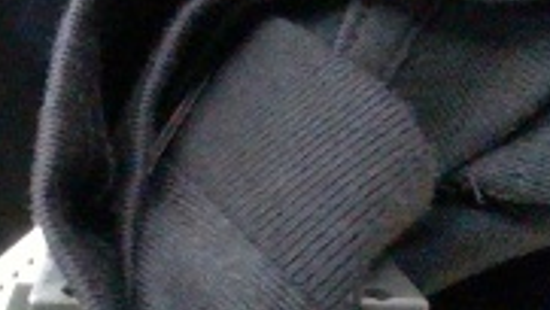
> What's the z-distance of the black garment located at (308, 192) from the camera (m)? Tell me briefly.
0.080 metres, roughly.
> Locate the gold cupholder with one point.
I can't find the gold cupholder in this picture.
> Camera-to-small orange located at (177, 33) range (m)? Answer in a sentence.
This image doesn't seem to have a small orange in it.
